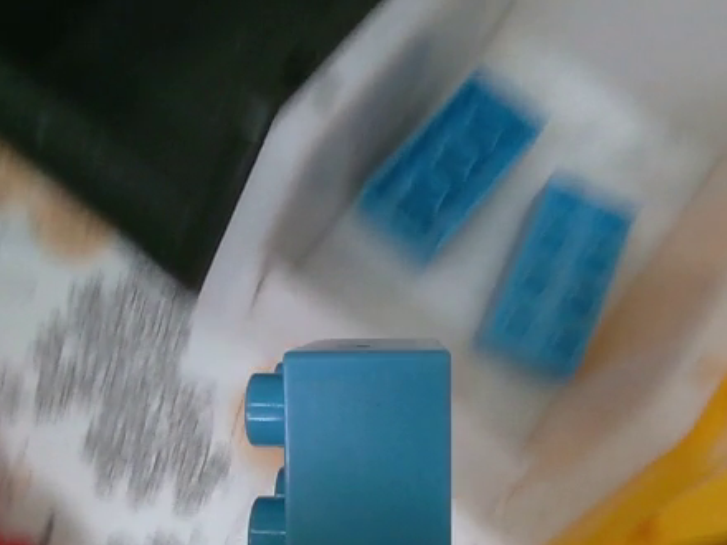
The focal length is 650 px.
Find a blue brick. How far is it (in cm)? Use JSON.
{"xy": [364, 405], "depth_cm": 7.1}
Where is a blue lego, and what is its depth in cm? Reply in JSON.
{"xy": [445, 170], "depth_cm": 21.5}
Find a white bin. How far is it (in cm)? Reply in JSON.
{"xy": [694, 75], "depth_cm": 21.8}
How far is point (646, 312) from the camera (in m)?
0.195
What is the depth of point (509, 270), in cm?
21.4
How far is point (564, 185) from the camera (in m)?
0.219
